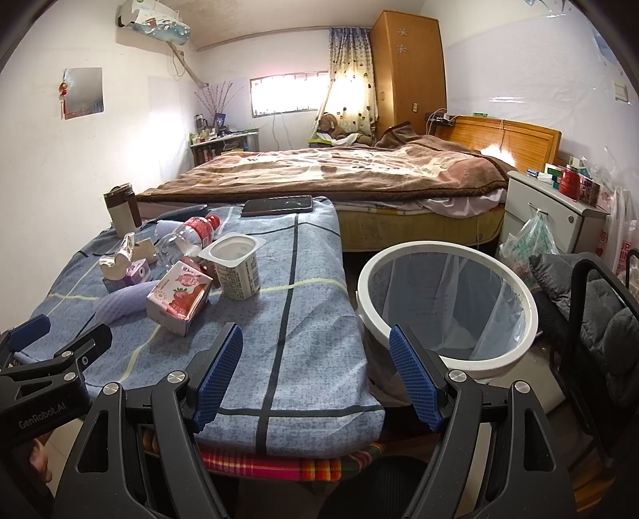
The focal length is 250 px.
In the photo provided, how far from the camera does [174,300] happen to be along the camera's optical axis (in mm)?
227

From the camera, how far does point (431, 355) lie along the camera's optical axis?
85 millimetres

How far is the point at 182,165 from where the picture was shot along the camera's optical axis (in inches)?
86.69

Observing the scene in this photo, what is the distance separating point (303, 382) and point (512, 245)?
89.3 cm

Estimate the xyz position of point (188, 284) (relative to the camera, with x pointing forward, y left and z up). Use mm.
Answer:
(248, 138, -22)

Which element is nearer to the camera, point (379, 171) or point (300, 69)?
point (379, 171)

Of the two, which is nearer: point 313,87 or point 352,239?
point 352,239

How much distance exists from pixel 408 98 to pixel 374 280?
223.3 centimetres

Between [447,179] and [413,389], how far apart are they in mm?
1132

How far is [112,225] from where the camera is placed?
20.52 inches

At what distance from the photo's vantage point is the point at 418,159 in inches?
53.62

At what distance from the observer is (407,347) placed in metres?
0.094

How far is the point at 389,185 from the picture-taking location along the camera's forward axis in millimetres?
904

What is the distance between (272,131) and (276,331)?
9.774 feet

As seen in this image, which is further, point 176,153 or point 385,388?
point 176,153

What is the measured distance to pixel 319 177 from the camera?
1.040m

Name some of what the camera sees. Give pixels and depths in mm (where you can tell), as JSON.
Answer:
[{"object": "carton", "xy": [177, 297], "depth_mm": 232}, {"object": "nightstand", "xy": [555, 215]}, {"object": "dark chair", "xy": [599, 319]}, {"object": "white-rimmed bin", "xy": [447, 303], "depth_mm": 374}]

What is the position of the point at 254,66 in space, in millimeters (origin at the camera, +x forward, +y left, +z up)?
(2181, 699, 2384)
